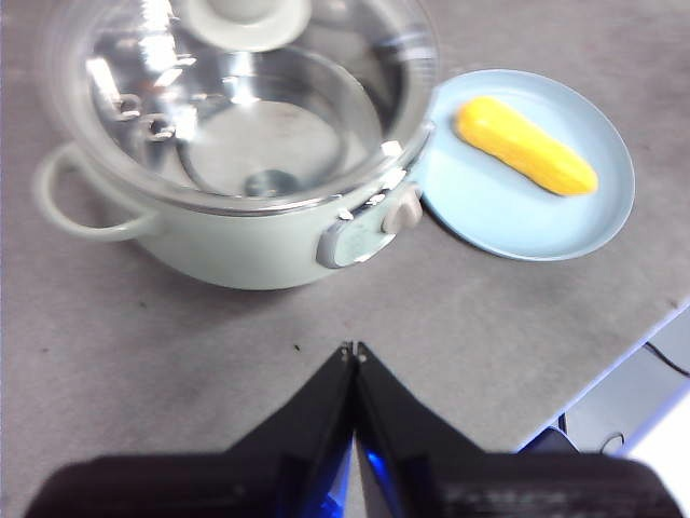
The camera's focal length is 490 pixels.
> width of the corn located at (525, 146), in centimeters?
4.0 centimeters
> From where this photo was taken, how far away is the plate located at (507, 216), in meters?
0.429 meters
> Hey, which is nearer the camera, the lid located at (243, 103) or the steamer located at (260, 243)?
The steamer
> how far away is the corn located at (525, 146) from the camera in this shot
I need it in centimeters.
42.4 centimeters
